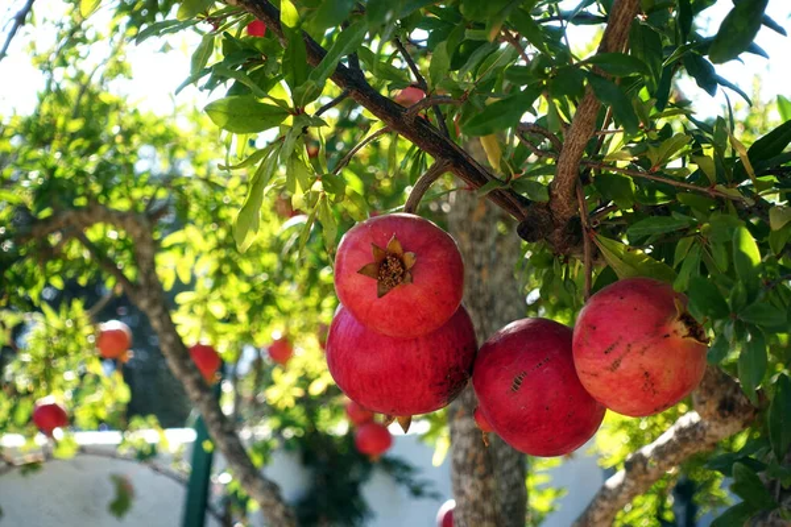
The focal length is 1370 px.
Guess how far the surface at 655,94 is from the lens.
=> 37.0 inches.
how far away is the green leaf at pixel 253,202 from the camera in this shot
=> 33.3 inches.
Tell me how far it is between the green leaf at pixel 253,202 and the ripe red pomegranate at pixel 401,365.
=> 5.4 inches.
